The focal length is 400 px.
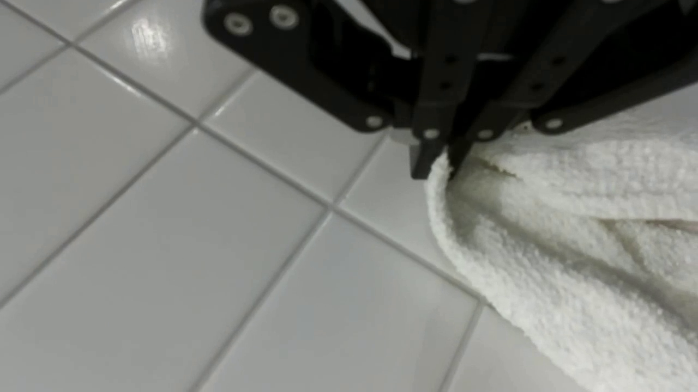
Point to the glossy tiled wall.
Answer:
[163,234]

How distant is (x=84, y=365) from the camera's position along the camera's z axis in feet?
0.573

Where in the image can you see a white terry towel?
(551, 282)
